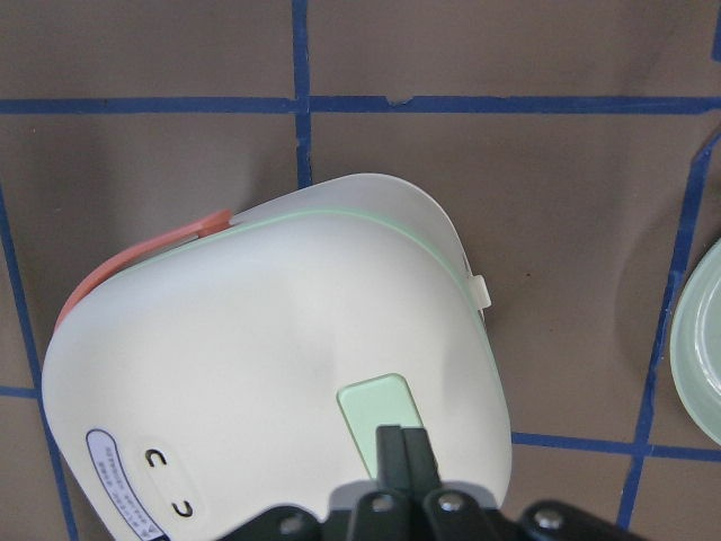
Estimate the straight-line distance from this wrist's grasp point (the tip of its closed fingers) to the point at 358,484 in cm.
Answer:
4.2

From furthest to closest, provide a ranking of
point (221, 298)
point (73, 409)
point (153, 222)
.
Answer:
point (153, 222) → point (73, 409) → point (221, 298)

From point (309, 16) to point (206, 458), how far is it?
25.6 centimetres

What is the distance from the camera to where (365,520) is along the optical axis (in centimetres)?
10.8

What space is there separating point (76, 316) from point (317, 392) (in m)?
0.101

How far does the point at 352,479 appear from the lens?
0.634 ft

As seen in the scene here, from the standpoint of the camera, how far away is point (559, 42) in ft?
0.987

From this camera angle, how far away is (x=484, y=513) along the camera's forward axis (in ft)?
0.362

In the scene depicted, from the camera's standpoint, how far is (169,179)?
0.366 meters

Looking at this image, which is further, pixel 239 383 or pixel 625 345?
pixel 625 345

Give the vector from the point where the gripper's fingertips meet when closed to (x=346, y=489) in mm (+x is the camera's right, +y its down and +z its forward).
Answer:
(-19, 23, 35)

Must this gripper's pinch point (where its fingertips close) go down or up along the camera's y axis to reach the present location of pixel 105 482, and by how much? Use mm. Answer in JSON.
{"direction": "down", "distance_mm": 28}

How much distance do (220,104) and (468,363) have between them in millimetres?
248

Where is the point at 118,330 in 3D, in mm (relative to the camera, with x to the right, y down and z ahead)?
(-92, 24, 194)

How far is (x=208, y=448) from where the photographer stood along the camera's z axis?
19.8cm

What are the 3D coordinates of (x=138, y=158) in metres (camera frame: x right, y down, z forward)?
(-0.161, -0.076, 0.364)

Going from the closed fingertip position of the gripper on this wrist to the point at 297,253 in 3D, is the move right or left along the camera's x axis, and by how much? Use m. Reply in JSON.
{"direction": "left", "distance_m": 0.035}

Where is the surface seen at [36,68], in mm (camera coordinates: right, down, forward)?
(-226, -136, 354)

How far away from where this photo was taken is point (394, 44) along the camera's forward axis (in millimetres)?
315

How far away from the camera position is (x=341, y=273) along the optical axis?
0.584ft

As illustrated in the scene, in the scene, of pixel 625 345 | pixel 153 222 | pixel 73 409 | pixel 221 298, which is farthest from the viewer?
pixel 153 222

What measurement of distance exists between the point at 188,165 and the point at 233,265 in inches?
7.97

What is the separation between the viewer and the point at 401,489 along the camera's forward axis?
122 millimetres

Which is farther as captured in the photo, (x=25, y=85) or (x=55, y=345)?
(x=25, y=85)

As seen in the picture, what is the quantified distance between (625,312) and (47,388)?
33.1 centimetres

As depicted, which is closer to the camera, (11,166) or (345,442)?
(345,442)
